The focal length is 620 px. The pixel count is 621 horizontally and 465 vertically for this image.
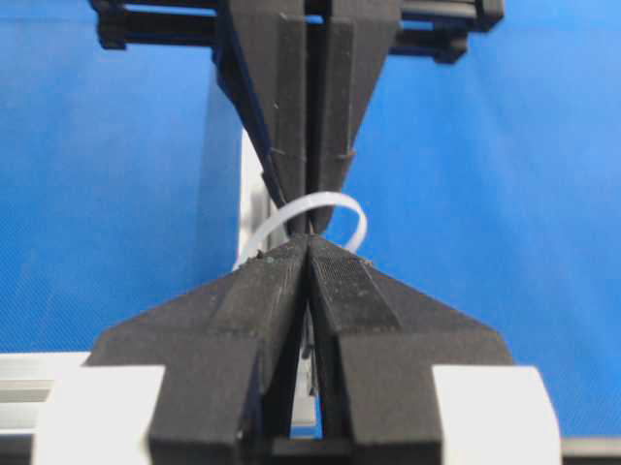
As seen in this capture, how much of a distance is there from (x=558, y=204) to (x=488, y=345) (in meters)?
0.26

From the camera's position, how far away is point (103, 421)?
0.205 feet

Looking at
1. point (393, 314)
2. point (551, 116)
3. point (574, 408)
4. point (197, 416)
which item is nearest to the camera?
point (197, 416)

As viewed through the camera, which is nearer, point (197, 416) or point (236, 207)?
point (197, 416)

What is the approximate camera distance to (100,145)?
319 millimetres

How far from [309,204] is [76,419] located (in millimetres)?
121

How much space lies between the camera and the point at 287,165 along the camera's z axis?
0.20 m

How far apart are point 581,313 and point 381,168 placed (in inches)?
4.59

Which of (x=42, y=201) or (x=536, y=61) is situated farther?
(x=536, y=61)

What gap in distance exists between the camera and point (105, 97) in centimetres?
34.3

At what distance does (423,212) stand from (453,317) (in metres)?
0.22

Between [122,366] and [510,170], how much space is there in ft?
0.94

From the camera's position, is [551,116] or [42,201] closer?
[42,201]

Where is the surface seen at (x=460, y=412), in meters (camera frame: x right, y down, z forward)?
(0.017, 0.019, 0.063)

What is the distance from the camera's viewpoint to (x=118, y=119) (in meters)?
0.33

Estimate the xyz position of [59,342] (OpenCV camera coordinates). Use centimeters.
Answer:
(-9.6, 4.6, 24.7)

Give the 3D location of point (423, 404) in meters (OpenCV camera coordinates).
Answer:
(0.013, 0.018, 0.064)

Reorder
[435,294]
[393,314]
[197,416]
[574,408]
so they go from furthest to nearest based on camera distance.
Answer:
1. [435,294]
2. [574,408]
3. [393,314]
4. [197,416]

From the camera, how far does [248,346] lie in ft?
0.24

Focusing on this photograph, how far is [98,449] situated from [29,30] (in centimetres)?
38.0

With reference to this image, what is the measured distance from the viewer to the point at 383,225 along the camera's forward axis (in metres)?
0.29

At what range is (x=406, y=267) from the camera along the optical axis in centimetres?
27.7

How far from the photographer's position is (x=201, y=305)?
0.303ft
